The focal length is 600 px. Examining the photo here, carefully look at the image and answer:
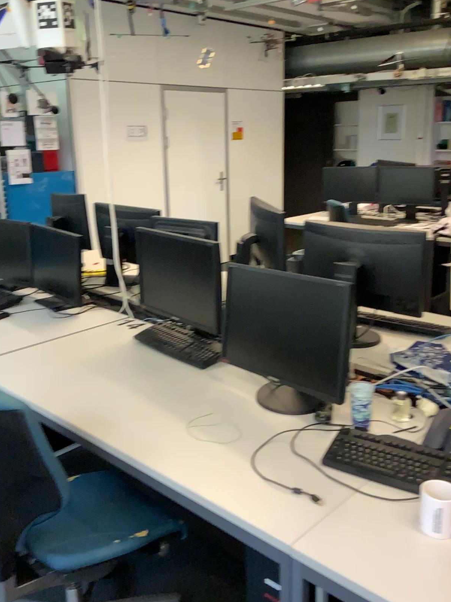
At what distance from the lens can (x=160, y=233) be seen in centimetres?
243

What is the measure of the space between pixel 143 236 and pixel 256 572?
54.3 inches

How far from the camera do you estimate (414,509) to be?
1.43m

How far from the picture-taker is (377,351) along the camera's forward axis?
2.42 metres

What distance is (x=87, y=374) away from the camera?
2.27 meters

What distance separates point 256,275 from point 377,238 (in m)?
0.71

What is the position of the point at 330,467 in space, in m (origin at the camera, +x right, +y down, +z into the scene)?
(0.28, 0.44, 1.61)

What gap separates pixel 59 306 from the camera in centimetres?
311

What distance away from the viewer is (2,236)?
3449 mm

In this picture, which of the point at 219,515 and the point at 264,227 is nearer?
the point at 219,515

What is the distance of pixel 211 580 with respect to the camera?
90.0 inches

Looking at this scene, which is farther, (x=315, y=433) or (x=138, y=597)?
(x=138, y=597)

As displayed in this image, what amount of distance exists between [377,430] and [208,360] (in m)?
0.78

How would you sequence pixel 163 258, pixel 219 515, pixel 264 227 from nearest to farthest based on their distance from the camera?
pixel 219 515
pixel 163 258
pixel 264 227

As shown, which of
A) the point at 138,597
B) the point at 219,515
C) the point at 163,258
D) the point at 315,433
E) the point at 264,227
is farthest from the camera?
the point at 264,227

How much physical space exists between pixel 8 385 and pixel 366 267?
57.0 inches

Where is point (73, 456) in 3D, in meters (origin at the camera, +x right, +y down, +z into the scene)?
(-0.68, 0.69, 2.72)

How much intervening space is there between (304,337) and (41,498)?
0.87 m

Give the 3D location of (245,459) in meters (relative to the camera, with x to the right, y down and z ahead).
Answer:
(0.05, 0.43, 1.68)

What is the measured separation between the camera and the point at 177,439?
5.88 ft

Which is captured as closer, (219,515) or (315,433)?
(219,515)

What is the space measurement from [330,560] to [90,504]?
3.15 ft

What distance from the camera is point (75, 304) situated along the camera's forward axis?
3163 mm
